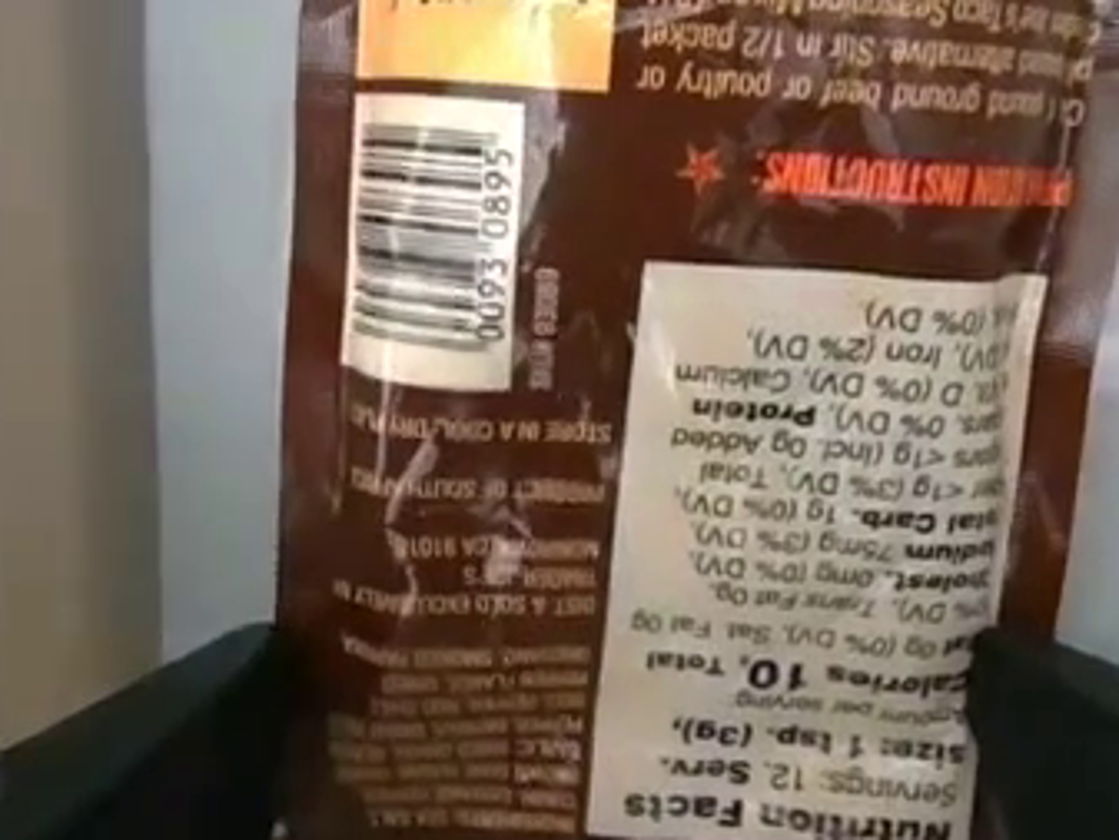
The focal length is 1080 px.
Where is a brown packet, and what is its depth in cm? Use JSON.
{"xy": [722, 121], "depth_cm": 8.8}
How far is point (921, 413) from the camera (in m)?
0.094
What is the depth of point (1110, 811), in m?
0.086
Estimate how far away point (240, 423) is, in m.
0.114
